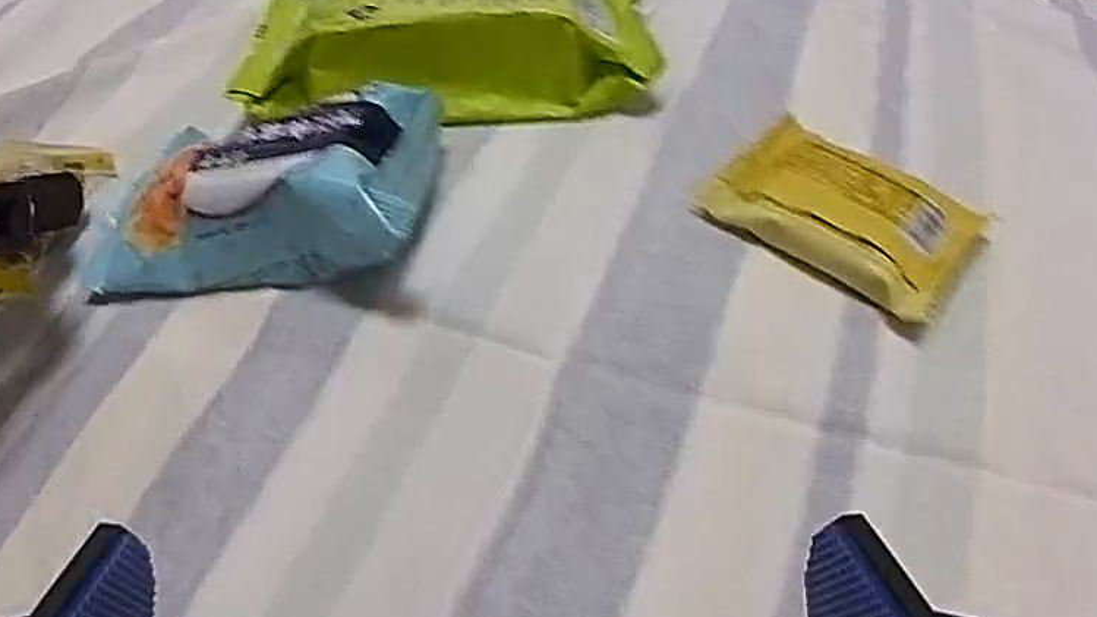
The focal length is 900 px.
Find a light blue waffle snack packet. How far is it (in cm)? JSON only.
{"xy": [308, 197], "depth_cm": 23.1}
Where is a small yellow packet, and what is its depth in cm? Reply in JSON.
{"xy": [878, 230], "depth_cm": 23.0}
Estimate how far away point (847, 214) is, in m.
0.236
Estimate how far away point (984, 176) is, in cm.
26.1
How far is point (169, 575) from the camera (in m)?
0.195
